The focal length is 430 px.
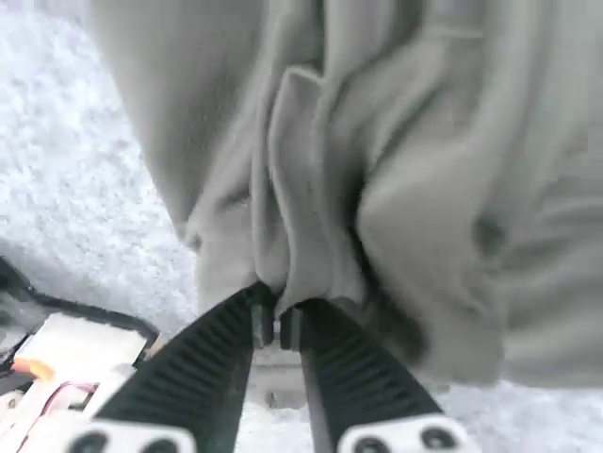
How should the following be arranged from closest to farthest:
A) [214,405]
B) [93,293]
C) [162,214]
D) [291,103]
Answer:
[214,405] → [291,103] → [162,214] → [93,293]

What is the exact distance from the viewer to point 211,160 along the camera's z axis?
0.452 ft

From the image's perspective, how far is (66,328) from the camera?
236 mm

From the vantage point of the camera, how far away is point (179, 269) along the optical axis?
19.8 centimetres

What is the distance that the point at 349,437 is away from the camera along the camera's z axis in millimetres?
75

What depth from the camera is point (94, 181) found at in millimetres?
174

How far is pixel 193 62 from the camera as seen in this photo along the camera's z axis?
0.12 meters

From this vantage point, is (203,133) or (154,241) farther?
(154,241)

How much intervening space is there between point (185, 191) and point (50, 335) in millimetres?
150

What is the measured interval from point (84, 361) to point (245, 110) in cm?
18.8

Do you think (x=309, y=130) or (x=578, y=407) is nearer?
(x=309, y=130)

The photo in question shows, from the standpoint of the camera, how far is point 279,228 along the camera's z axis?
0.427 feet

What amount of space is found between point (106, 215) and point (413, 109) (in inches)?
5.37

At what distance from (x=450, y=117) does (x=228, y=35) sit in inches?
2.43

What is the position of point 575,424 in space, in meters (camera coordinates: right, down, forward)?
(0.137, 0.099, 0.210)

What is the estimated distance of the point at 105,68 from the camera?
140 mm

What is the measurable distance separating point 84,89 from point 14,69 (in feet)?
0.08

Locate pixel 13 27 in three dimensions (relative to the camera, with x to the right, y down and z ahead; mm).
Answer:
(-92, -63, 138)

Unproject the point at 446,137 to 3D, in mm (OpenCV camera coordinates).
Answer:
(39, -22, 112)

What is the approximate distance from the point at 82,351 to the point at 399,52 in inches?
8.62

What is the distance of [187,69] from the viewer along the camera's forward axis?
0.12 m

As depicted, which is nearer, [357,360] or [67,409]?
[357,360]

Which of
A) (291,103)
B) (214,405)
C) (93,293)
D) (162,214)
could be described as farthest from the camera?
(93,293)
